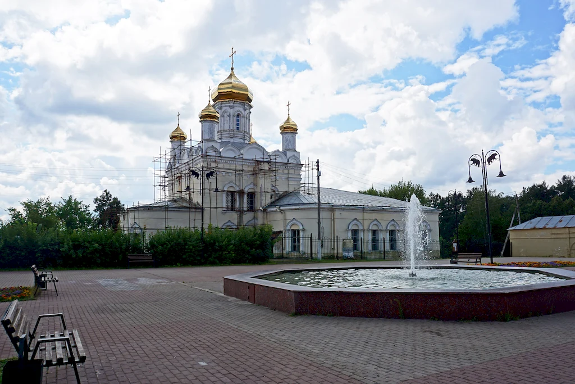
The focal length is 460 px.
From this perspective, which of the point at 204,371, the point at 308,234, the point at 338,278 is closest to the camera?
the point at 204,371

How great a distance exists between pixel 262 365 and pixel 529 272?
997 cm

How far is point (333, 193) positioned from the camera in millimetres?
36562

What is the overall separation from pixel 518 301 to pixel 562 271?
508cm

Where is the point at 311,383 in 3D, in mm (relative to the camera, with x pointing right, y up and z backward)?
(253, -1975, -4723)

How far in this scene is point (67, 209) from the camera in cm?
5016

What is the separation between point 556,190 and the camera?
202 ft

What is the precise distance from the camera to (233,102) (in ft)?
124

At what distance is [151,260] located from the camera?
22672 mm

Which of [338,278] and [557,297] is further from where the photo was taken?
[338,278]

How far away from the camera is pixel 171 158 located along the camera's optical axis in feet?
131

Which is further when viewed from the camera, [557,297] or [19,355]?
[557,297]

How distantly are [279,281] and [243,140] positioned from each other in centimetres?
2790

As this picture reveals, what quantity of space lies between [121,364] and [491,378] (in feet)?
13.7

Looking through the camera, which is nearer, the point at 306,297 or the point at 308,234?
the point at 306,297

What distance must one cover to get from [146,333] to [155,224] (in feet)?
84.5

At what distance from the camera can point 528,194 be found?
205 feet

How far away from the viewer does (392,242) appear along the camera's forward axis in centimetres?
3509

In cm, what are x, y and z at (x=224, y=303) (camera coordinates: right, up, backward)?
(-139, -244, -1003)

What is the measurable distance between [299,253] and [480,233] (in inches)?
1090

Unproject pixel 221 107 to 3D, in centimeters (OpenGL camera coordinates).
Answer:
(-551, 704, -3816)

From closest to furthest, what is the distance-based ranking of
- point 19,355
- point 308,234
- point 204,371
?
point 19,355 < point 204,371 < point 308,234

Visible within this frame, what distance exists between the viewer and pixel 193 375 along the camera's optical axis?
197 inches
